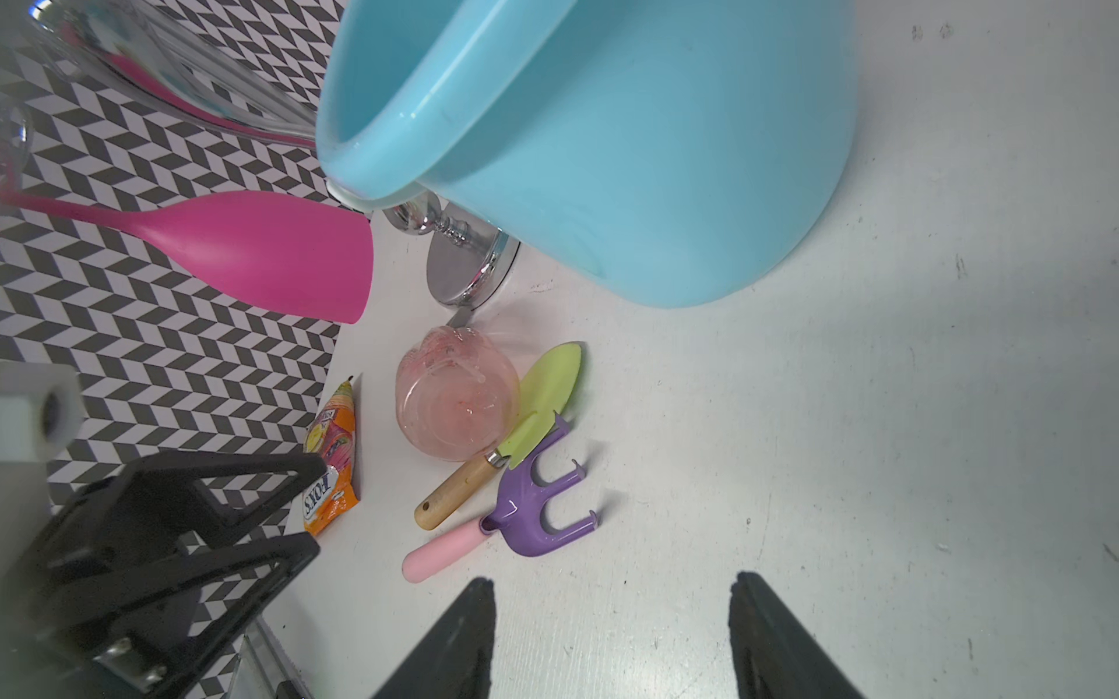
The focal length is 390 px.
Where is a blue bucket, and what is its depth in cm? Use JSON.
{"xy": [639, 132], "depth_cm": 11.1}
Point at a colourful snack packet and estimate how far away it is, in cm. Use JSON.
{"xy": [328, 498], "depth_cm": 45.2}
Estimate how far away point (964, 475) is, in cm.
14.9
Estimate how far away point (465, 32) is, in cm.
7.7
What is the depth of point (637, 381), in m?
0.250
